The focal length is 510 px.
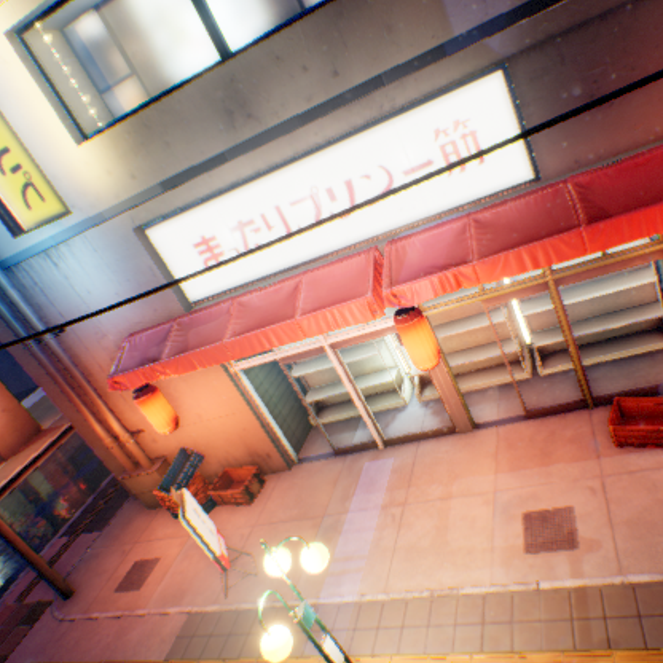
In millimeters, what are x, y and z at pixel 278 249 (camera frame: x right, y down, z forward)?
(-808, -1314, 8243)

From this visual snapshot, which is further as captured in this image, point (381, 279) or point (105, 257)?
point (105, 257)

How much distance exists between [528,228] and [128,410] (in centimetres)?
868

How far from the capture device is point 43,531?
1388 centimetres

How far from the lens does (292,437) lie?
1084cm

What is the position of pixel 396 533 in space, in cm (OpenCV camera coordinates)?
(101, 304, 770)

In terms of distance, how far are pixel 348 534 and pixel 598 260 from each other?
221 inches

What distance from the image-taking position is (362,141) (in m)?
6.95

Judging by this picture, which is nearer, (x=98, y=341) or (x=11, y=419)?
(x=98, y=341)

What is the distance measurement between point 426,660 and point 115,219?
7.71 metres

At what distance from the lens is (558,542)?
6209mm

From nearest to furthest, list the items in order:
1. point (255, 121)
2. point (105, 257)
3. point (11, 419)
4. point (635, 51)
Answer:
point (635, 51), point (255, 121), point (105, 257), point (11, 419)

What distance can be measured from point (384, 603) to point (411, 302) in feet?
13.1

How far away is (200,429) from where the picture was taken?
1068cm

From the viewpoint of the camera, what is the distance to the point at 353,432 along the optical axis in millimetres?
10581

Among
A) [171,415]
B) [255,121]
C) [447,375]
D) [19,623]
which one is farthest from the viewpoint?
[19,623]

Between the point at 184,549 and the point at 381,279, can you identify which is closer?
the point at 381,279

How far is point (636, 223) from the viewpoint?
5276 millimetres

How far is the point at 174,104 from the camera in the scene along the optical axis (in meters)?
7.30

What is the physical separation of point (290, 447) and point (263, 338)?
11.9ft

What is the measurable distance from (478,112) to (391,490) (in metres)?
5.97

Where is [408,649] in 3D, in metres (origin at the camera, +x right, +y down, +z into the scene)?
(0.94, 3.77, 6.06)

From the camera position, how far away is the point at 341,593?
286 inches
